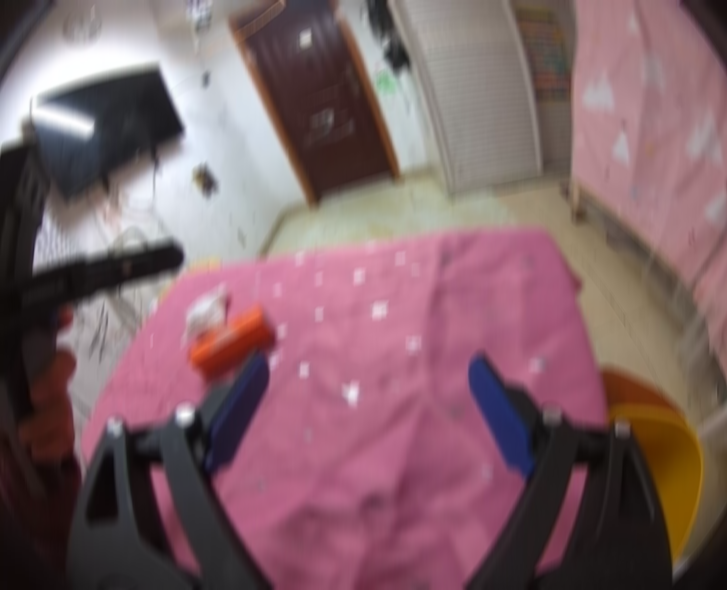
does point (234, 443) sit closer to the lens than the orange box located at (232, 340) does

Yep

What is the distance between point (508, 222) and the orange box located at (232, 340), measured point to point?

164.2 cm

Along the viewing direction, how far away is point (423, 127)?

183.3 cm

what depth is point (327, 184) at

247.6 cm

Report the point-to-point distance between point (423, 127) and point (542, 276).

204.2 cm

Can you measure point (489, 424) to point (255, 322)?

20.6 cm

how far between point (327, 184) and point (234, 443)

262.7 cm

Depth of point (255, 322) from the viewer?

23.2 cm

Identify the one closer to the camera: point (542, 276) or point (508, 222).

Point (542, 276)

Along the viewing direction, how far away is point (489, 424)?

8.6 cm

